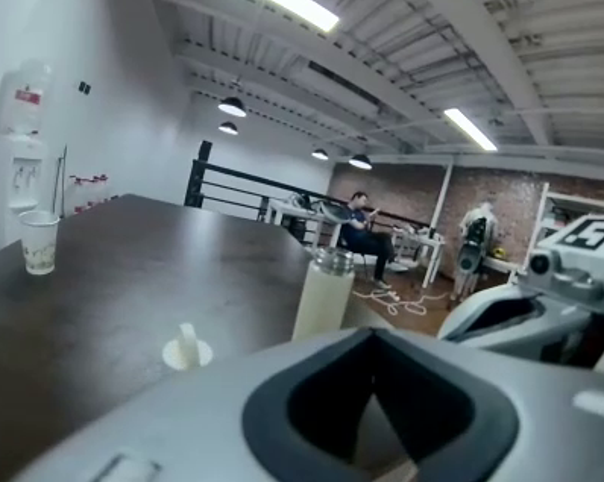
In terms of distance from the camera, by what margin does the spot at (425, 111) exceed the spot at (440, 18) (m)?
Answer:
1.77 m
In terms of distance from the camera, by what margin does the spot at (433, 185) exceed the spot at (368, 281) (m)?
Answer:
1.22 m
In terms of distance from the camera, by what margin does the spot at (384, 115) exceed the spot at (474, 237) (m)?
Answer:
1.51 m
Checking: how far is the spot at (399, 231) from my camera right now (m)?
Answer:
3.26 m
What is the direct line distance between the spot at (474, 237) and the spot at (425, 111) (m)?
Answer:
2.29 m
how far apart the spot at (433, 185) and the spot at (368, 281)
Measure in m.
Answer:
2.79 m
